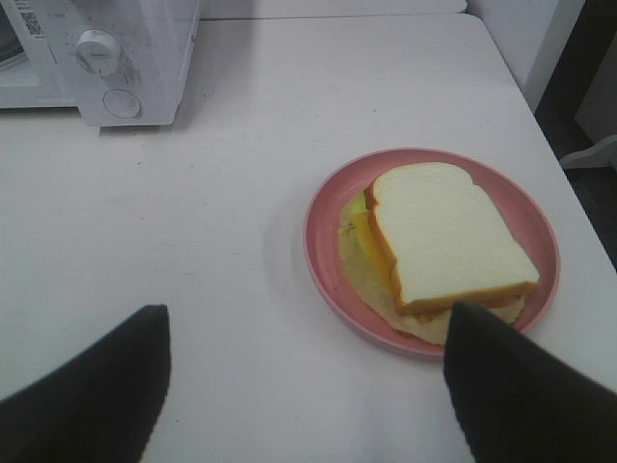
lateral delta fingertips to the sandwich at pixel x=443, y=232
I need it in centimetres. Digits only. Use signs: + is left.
-10.9
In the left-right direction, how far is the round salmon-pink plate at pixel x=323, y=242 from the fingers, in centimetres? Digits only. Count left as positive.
-1.9
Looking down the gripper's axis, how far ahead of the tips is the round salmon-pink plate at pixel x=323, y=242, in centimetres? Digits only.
27.8
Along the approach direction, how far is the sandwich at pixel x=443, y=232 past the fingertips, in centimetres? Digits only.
23.9
